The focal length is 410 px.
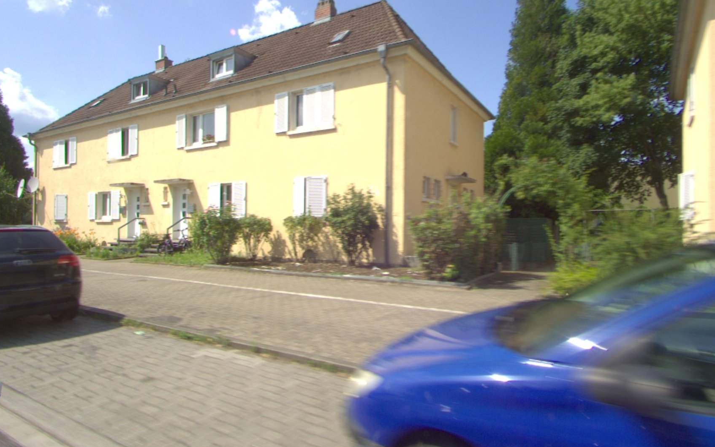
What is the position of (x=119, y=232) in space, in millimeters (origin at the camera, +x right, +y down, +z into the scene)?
(-11260, 396, 19977)

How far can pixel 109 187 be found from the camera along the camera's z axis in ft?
67.2

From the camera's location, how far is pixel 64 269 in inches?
233

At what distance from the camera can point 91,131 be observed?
21514 mm

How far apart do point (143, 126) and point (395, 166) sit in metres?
13.1

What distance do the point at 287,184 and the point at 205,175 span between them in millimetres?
4375

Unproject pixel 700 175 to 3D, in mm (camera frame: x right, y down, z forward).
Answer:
(8583, -1170, 10147)

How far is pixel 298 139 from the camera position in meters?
14.1

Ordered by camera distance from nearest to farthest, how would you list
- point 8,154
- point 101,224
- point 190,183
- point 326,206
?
point 326,206 < point 190,183 < point 101,224 < point 8,154

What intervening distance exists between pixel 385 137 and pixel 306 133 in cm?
305

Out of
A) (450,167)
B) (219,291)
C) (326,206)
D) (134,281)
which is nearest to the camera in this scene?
(219,291)

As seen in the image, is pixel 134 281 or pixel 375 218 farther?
pixel 375 218

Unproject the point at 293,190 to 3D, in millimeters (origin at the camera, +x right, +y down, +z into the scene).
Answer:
(-2183, -1092, 14179)

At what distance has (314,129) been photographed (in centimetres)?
1365

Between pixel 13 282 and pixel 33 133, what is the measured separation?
2452 centimetres

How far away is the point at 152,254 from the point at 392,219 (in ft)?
32.9

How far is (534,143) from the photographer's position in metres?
19.4

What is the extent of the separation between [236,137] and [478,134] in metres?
10.2

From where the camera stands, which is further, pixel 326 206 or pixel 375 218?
pixel 326 206

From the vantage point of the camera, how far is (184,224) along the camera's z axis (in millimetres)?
17666

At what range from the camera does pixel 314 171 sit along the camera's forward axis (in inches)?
539

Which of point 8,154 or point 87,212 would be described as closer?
point 87,212

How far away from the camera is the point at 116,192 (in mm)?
20049
